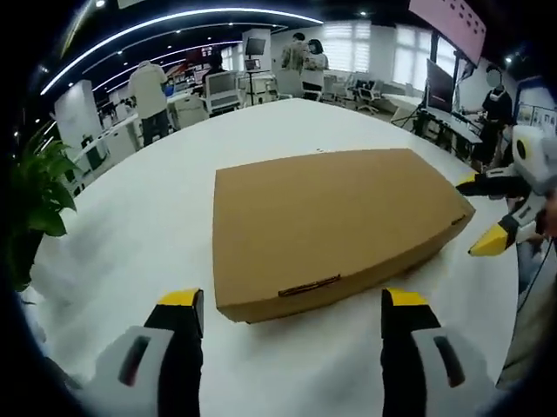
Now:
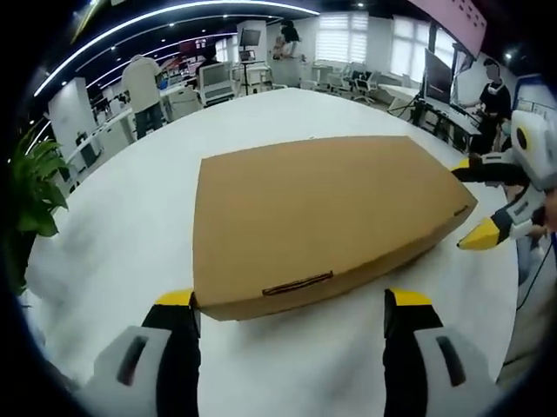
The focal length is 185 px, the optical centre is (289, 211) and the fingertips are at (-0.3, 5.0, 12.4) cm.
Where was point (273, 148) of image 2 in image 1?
[284, 163]
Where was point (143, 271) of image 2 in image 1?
[151, 273]
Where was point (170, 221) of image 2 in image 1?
[180, 228]
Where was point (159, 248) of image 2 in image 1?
[169, 252]
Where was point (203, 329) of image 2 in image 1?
[205, 330]
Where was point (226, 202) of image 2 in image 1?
[243, 213]
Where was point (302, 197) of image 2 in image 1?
[312, 209]
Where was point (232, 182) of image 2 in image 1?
[247, 193]
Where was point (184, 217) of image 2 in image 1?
[195, 224]
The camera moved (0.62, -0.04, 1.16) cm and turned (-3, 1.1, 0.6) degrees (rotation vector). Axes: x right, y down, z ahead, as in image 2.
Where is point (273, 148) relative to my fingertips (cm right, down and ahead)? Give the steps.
Same point in image 1: (284, 163)
Lens distortion: small
With the camera's turn undone = (284, 163) rotated by (3, -1.1, -0.6) degrees = (280, 153)
Shift in x = 280 - 273 = 7 px, too small to triangulate
Estimated depth ≈ 18.5 cm
Right of the camera ≈ -1.6 cm
Down from the camera ≈ -6.6 cm
From the fingertips = (right, down, depth) - fingertips = (-1.6, -6.6, 18.5) - (-0.3, 5.0, 12.4) = (-1.3, -11.6, 6.1) cm
Between the fingers? no
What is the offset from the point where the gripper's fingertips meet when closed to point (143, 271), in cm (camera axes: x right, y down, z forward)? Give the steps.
Same point in image 1: (151, 273)
Lens distortion: too large to triangulate
Estimated depth ≈ 18.1 cm
Right of the camera ≈ -19.8 cm
Down from the camera ≈ 8.1 cm
From the fingertips = (right, down, depth) - fingertips = (-19.8, 8.1, 18.1) - (-0.3, 5.0, 12.4) = (-19.5, 3.1, 5.7) cm
Between the fingers? no
